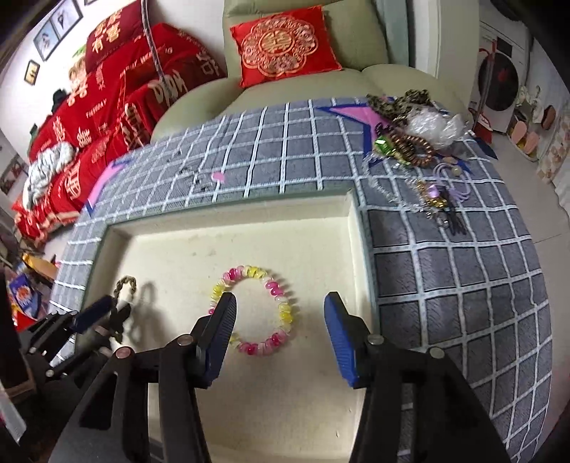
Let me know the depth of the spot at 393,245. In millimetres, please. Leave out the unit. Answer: 168
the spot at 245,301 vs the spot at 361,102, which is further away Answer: spot at 361,102
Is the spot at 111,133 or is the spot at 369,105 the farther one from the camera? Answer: spot at 111,133
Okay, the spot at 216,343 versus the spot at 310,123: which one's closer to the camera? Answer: spot at 216,343
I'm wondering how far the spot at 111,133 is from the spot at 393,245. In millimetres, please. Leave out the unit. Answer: 1399
